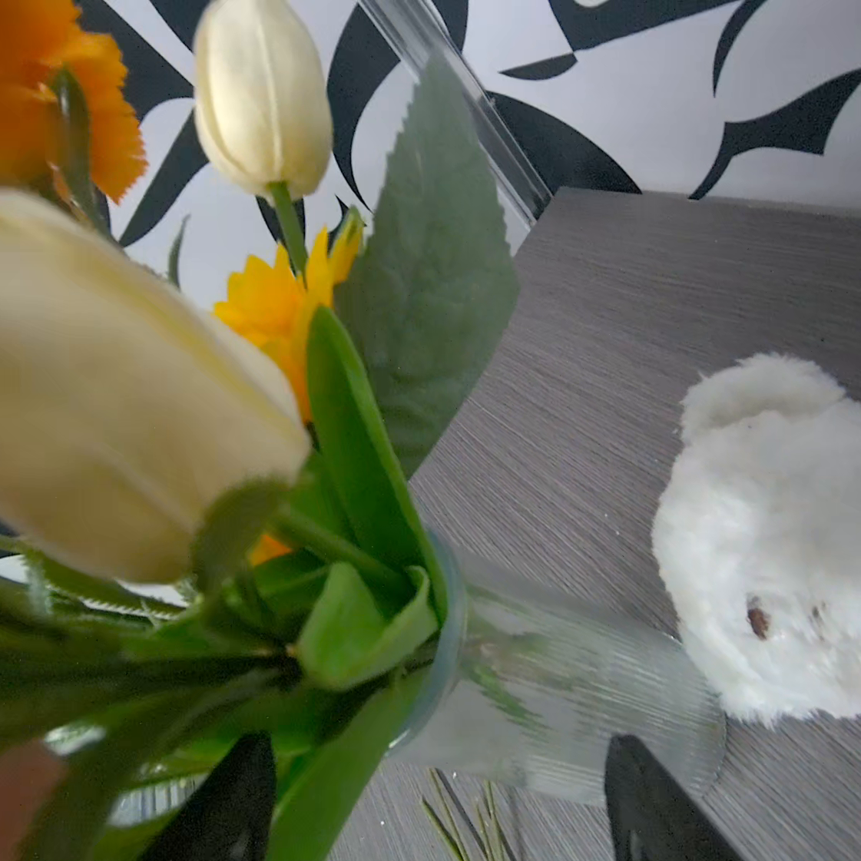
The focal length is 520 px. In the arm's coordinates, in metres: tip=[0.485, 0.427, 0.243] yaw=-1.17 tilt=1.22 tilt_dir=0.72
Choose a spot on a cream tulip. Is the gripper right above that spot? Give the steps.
Cream tulip: pixel (264, 123)
Going straight down, the gripper lands at: (777, 828)
Offset right in the picture ≈ -0.002 m
Offset up in the picture ≈ 0.118 m
Picture right, in the arm's axes = (cos(yaw), sin(yaw)) = (cos(-1.17), sin(-1.17)) = (0.390, -0.921)
Picture up, in the arm's axes = (-sin(yaw), cos(yaw)) = (0.921, 0.390)
Move = offset right × picture right + offset up × picture up = -0.002 × (0.390, -0.921) + 0.118 × (0.921, 0.390) = (0.108, 0.048) m
Target = tip + move = (0.485, 0.427) + (0.108, 0.048) = (0.593, 0.475) m
Length of the move = √(0.108² + 0.048²) = 0.118 m
Lined up (within 0.02 m)? 0.118 ≥ 0.02, so no
